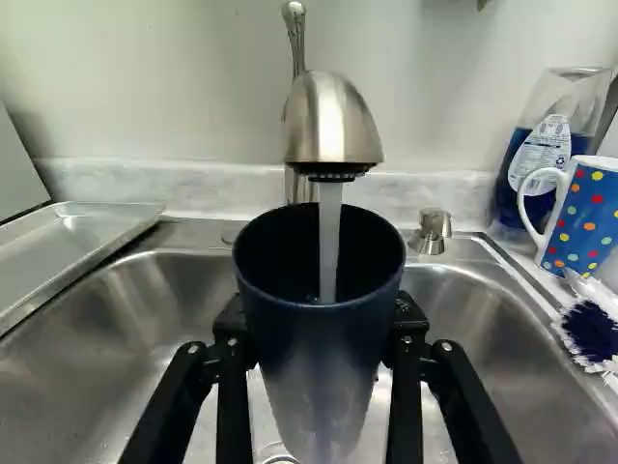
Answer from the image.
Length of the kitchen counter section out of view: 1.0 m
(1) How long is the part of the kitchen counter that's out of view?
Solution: 1.0 m
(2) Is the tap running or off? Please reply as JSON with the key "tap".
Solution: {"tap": "running"}
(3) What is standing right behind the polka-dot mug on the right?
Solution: A clear bottle of blue liquid with a white label is standing behind the polka-dot mug.
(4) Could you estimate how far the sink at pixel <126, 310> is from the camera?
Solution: 12.9 inches
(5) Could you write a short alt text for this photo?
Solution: A robot gripper holds a dark cup under running water at a stainless steel sink.
